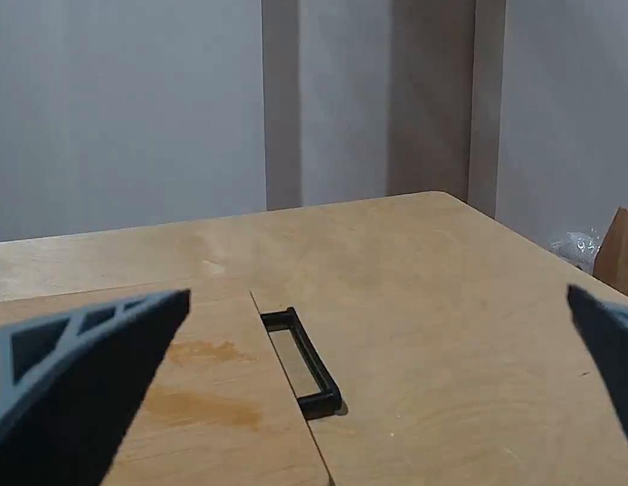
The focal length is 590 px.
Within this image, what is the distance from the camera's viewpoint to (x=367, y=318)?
48.1 cm

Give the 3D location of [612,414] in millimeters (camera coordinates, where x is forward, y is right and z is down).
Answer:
(358, 186, 113)

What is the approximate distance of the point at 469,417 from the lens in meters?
0.37

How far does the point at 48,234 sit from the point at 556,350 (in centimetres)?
161.6

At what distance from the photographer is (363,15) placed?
1780 mm

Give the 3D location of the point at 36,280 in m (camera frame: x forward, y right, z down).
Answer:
(0.551, -0.256, 0.038)

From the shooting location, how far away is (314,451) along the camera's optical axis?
0.32 meters

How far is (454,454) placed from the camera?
0.34 metres

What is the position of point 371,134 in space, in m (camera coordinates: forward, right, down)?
(1.937, 0.187, -0.352)

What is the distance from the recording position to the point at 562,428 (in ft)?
1.15

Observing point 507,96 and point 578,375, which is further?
point 507,96

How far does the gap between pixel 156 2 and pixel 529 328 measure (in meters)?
1.32

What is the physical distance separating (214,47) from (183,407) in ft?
4.31

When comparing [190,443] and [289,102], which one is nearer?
[190,443]

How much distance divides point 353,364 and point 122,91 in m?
1.29

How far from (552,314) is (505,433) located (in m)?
0.16

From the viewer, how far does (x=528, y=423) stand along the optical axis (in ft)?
1.17

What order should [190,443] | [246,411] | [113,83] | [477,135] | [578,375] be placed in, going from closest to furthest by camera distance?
[190,443]
[246,411]
[578,375]
[113,83]
[477,135]

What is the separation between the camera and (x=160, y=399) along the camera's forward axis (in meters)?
0.36

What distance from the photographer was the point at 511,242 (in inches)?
24.17

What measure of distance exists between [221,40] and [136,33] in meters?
0.21

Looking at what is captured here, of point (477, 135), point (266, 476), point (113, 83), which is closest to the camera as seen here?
point (266, 476)

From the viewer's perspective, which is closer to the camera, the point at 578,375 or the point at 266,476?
the point at 266,476
